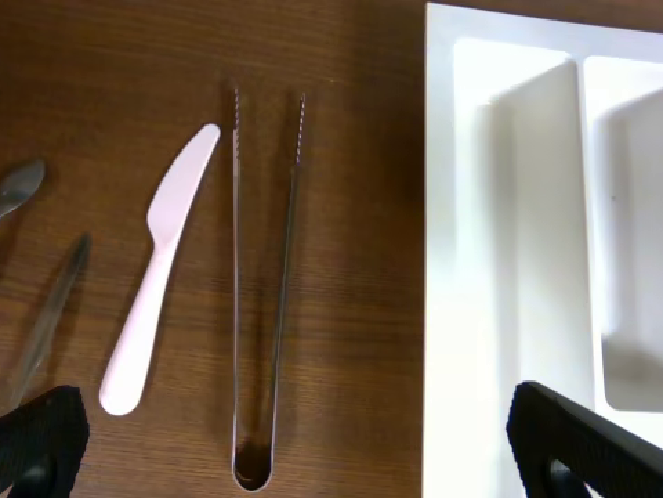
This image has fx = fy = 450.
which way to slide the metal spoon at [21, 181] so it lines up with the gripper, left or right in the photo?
Right
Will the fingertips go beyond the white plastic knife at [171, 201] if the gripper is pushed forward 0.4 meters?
Yes
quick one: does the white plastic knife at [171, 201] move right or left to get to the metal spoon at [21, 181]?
Left
